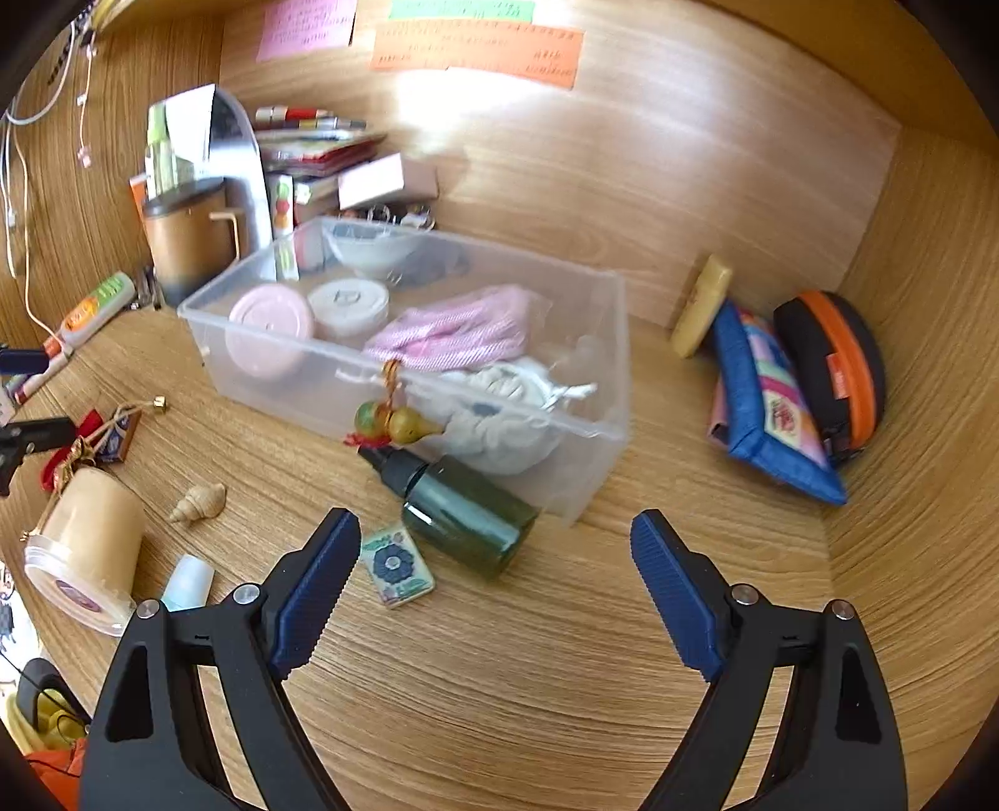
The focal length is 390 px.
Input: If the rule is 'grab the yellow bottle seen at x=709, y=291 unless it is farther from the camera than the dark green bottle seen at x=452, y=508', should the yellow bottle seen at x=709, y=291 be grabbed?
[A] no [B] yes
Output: [A] no
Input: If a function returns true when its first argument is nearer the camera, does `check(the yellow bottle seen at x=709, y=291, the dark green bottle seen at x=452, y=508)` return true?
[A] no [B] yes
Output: [A] no
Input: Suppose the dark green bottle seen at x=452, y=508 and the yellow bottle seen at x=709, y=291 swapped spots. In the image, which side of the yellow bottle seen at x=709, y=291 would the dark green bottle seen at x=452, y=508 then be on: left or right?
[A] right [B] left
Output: [A] right
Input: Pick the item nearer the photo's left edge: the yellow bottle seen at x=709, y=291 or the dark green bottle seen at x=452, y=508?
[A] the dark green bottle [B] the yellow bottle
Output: [A] the dark green bottle
